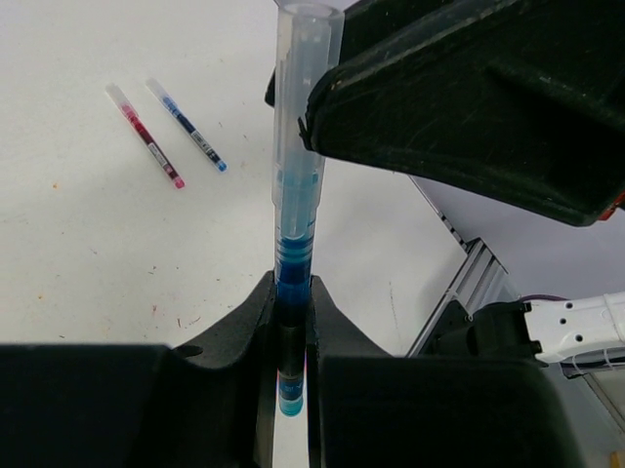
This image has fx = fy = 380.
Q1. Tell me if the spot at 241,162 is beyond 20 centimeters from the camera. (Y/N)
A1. Y

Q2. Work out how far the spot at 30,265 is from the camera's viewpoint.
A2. 32.6 centimeters

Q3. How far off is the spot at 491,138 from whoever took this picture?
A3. 7.8 centimeters

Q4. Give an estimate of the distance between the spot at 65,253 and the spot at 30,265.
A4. 2.8 centimeters

